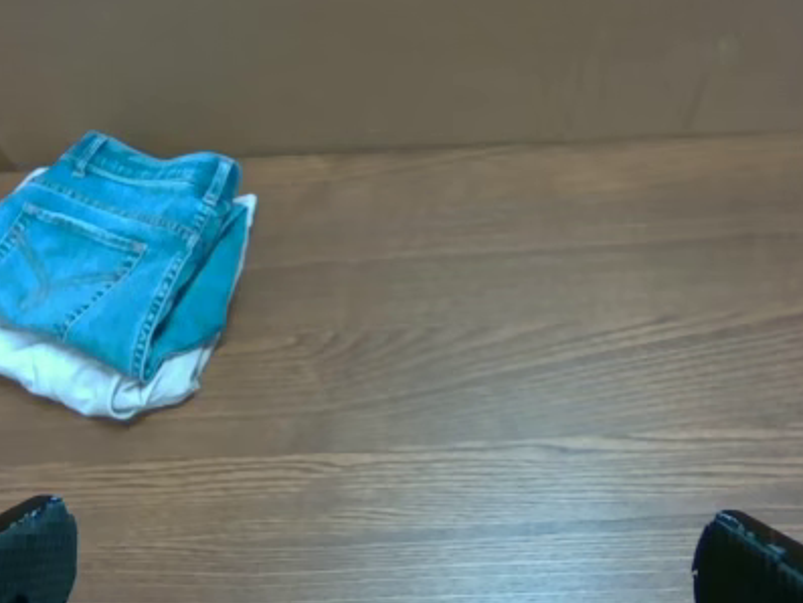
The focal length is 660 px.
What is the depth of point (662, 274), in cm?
67.4
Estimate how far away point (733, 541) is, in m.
0.09
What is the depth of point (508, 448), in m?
0.57
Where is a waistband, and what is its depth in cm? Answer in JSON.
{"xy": [201, 170], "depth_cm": 63.4}
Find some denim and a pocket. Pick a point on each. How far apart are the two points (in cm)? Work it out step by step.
Denim: at (98, 260), depth ≈ 60.5 cm
Pocket: at (57, 262), depth ≈ 60.5 cm
Difference in the image plane ≈ 3.8 cm
Depth difference = 60.5 - 60.5 = 0.0 cm
Distance = √(difference in the image plane² + depth difference²) = √(3.8² + 0.0²) = 3.8 cm
